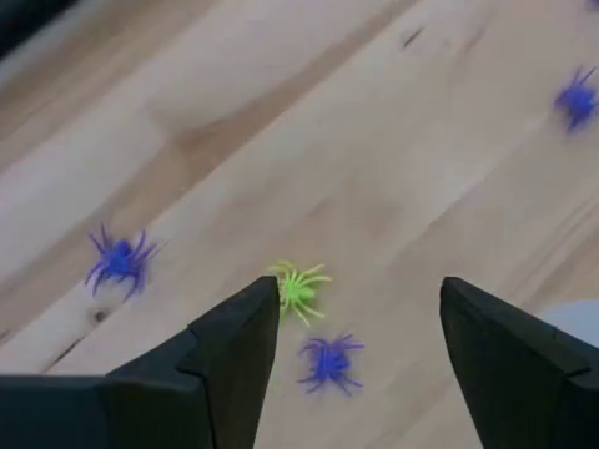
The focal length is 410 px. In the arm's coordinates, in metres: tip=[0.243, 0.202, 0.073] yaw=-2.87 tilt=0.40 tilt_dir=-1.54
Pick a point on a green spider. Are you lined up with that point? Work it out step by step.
Green spider: at (297, 282)
Spot straight below the gripper: (331, 275)
Offset right in the image ~ -0.017 m
Offset up in the image ~ -0.004 m
Image right, in the arm's axes = (cos(yaw), sin(yaw)) = (cos(-2.87), sin(-2.87)) = (-0.963, -0.268)
Image up, in the arm's axes = (-sin(yaw), cos(yaw)) = (0.268, -0.963)
Move = offset right * image right + offset up * image up = -0.017 * (-0.963, -0.268) + (-0.004) * (0.268, -0.963) = (0.015, 0.008) m
Goal = tip + move = (0.243, 0.202) + (0.015, 0.008) = (0.258, 0.210) m
Distance to move = sqrt(0.015**2 + 0.008**2) = 0.017 m
Lined up (within 0.02 m)? 0.017 < 0.02, so yes
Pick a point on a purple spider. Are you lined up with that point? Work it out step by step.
Purple spider: at (120, 263)
Spot straight below the gripper: (331, 275)
Offset right in the image ~ -0.095 m
Offset up in the image ~ 0.006 m
Image right, in the arm's axes = (cos(yaw), sin(yaw)) = (cos(-2.87), sin(-2.87)) = (-0.963, -0.268)
Image up, in the arm's axes = (-sin(yaw), cos(yaw)) = (0.268, -0.963)
Move = offset right * image right + offset up * image up = -0.095 * (-0.963, -0.268) + 0.006 * (0.268, -0.963) = (0.093, 0.020) m
Goal = tip + move = (0.243, 0.202) + (0.093, 0.020) = (0.336, 0.222) m
Distance to move = sqrt(0.093**2 + 0.020**2) = 0.095 m
Lined up (within 0.02 m)? 0.095 >= 0.02, so no
